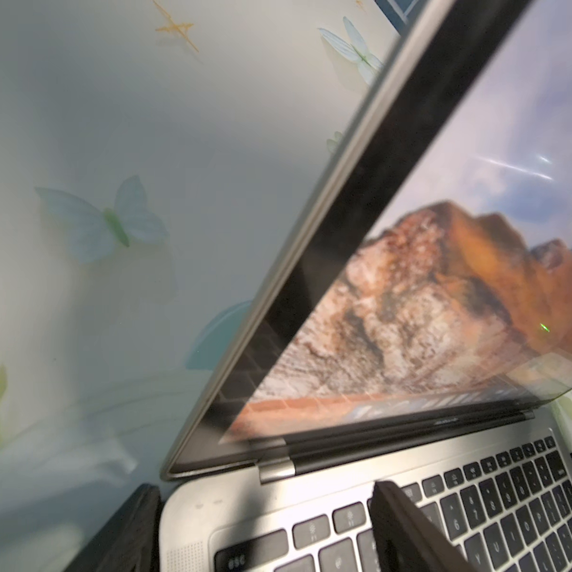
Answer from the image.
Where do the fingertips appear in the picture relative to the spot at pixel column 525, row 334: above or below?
below

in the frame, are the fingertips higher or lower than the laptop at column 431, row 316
lower

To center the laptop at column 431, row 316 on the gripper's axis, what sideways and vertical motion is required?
right: 4.2 centimeters, then up: 4.9 centimeters

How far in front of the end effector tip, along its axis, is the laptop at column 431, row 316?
~1.0 centimeters

